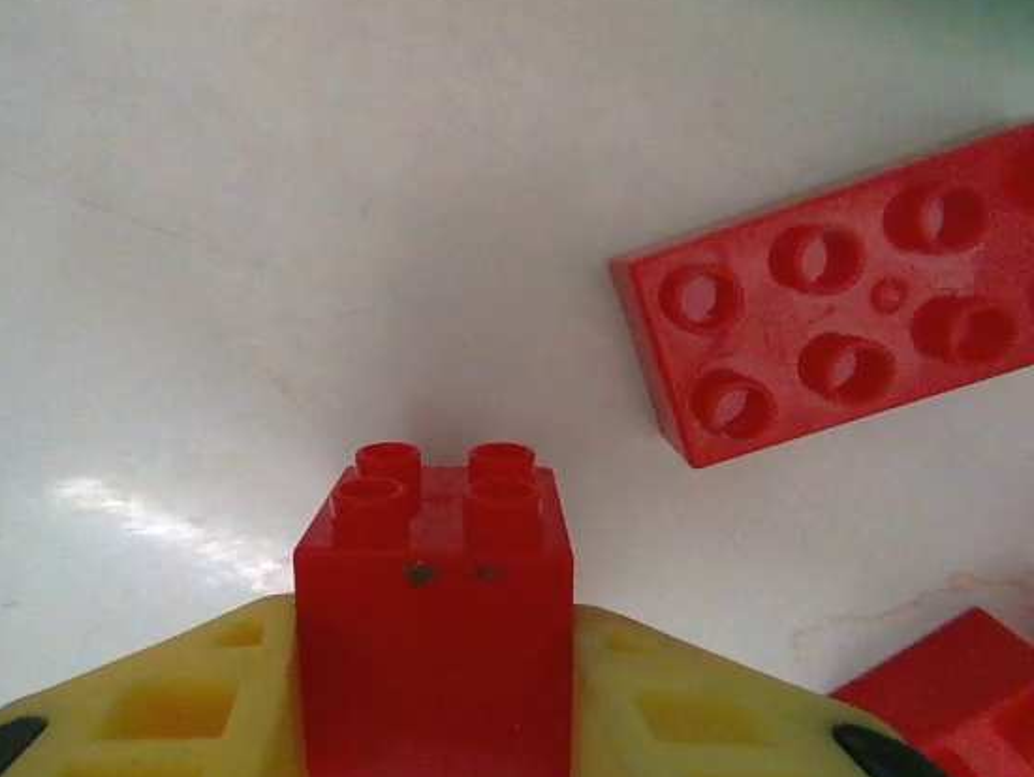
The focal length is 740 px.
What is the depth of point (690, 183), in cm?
11.6
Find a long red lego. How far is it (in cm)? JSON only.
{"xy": [869, 298], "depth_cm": 9.9}
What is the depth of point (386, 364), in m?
0.12
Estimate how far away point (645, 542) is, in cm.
12.7
